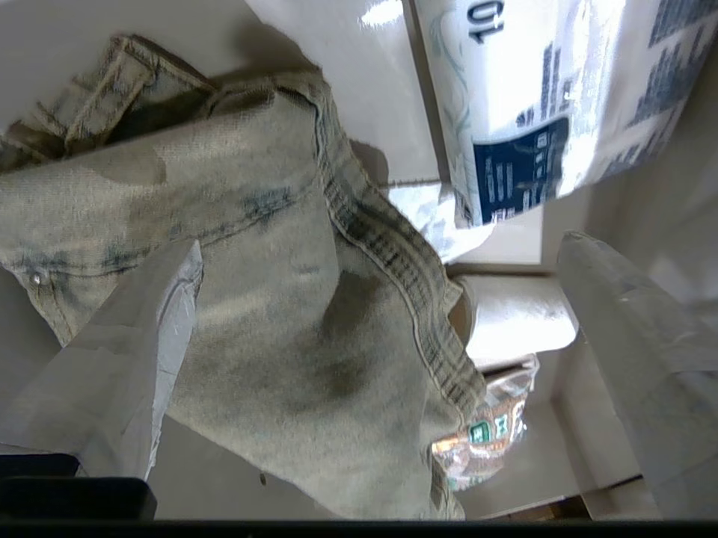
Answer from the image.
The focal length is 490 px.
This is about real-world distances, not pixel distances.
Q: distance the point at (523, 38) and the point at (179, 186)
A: 12.4 cm
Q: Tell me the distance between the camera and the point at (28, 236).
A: 14.9 cm
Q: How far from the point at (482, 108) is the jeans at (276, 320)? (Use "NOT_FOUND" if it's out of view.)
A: 11.4 cm
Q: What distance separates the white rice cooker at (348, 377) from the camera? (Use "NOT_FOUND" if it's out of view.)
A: NOT_FOUND
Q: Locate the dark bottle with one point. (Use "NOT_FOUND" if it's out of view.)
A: NOT_FOUND
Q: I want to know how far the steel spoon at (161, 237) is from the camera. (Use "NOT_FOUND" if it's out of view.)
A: NOT_FOUND
